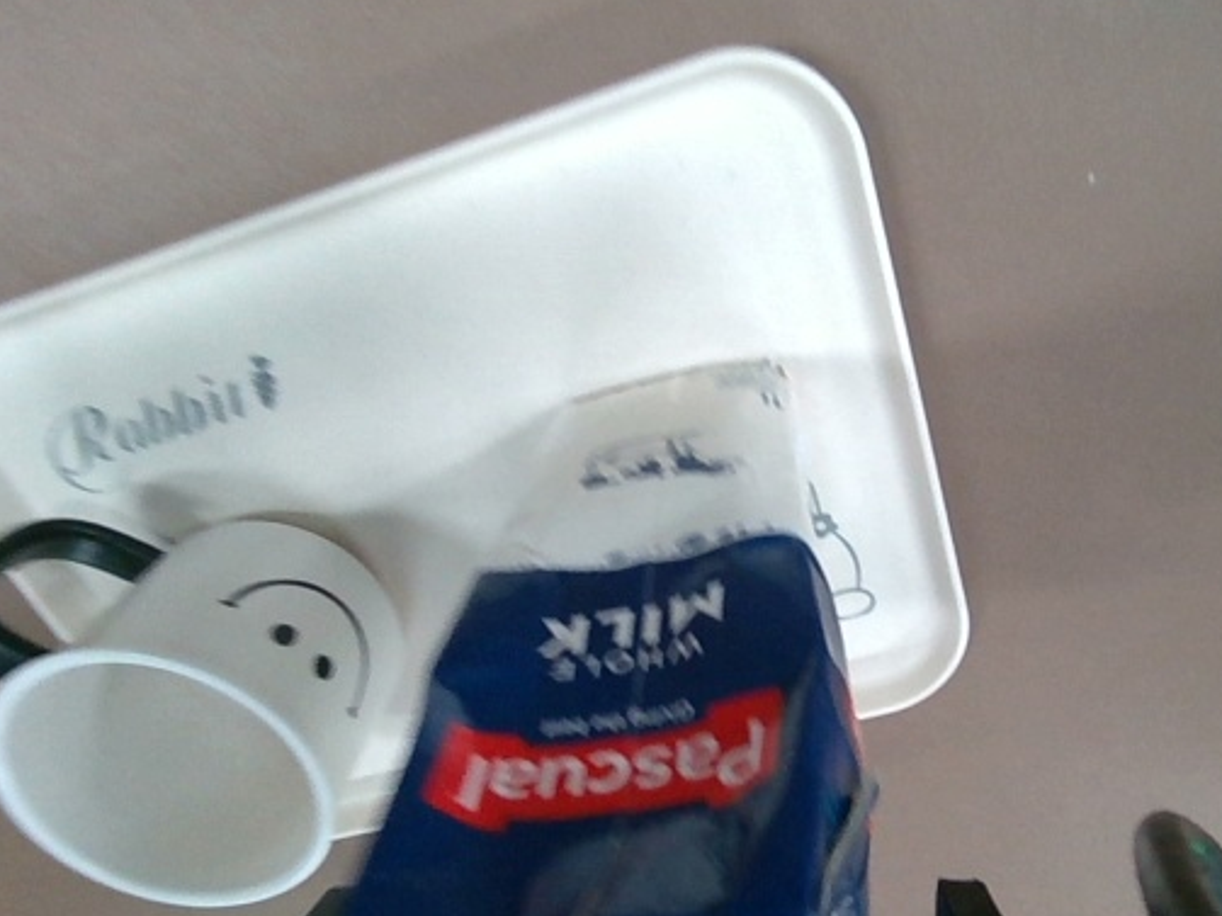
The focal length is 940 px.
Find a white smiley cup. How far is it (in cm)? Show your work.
Pixel: (171, 751)
Opposite edges: (174, 547), (174, 902)
Apparent size = 902 - 547 = 355 px
True size: about 10.8 cm
Distance from the camera = focal length * true size / apparent size = 940 * 10.8 / 355 = 28.6 cm
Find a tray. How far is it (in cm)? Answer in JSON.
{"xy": [334, 363], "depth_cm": 29.0}
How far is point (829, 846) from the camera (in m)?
0.131
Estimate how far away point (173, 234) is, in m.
0.275
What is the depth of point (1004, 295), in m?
0.280
